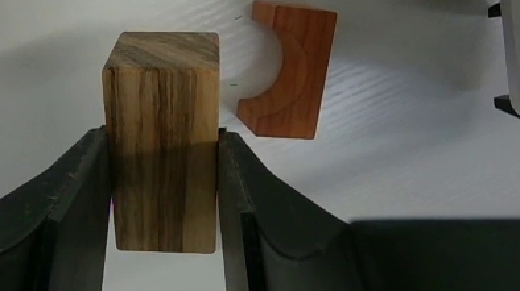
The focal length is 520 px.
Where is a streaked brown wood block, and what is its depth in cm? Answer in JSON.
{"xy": [160, 74], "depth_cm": 12.8}
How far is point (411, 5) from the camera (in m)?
0.266
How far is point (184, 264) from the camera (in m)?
0.272
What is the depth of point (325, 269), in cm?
4.3
